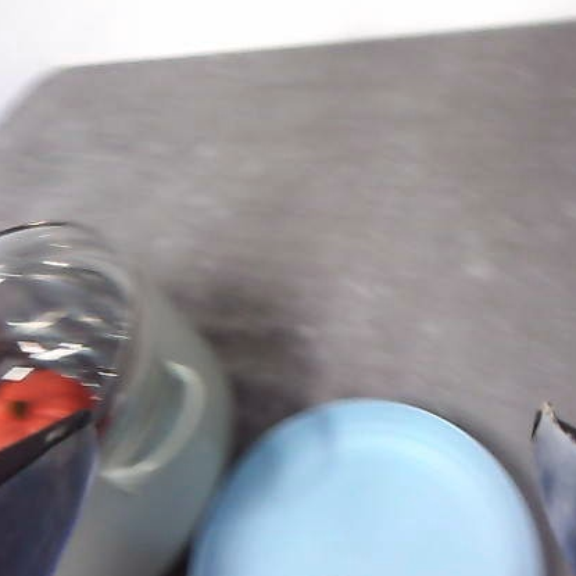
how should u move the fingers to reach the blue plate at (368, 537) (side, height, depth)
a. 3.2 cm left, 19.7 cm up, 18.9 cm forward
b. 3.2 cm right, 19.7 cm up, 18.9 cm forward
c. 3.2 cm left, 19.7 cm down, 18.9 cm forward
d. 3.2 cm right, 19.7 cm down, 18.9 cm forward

d. 3.2 cm right, 19.7 cm down, 18.9 cm forward

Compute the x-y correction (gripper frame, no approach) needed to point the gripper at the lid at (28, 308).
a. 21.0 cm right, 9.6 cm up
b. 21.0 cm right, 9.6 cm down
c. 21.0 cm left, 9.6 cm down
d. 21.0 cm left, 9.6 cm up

c. 21.0 cm left, 9.6 cm down

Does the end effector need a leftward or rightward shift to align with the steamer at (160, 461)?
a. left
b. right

a. left

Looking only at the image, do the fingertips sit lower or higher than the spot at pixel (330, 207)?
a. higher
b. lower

b. lower

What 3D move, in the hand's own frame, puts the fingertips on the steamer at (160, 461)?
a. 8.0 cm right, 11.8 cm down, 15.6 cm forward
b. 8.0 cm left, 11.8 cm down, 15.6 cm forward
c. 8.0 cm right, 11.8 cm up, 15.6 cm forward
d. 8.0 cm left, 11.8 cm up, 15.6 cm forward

b. 8.0 cm left, 11.8 cm down, 15.6 cm forward

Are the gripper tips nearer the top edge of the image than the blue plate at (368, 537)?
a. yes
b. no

a. yes

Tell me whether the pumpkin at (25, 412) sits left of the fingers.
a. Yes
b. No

a. Yes

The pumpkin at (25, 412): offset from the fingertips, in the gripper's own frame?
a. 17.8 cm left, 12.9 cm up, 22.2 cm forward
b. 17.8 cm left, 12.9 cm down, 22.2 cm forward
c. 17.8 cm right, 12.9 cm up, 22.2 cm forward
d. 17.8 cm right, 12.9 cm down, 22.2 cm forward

b. 17.8 cm left, 12.9 cm down, 22.2 cm forward

